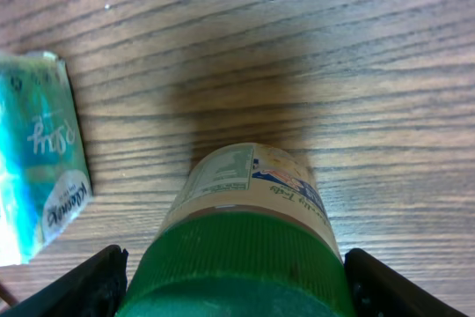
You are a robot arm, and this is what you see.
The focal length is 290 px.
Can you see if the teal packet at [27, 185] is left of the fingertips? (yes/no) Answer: Yes
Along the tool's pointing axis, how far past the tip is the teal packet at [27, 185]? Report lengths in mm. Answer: Approximately 16 millimeters
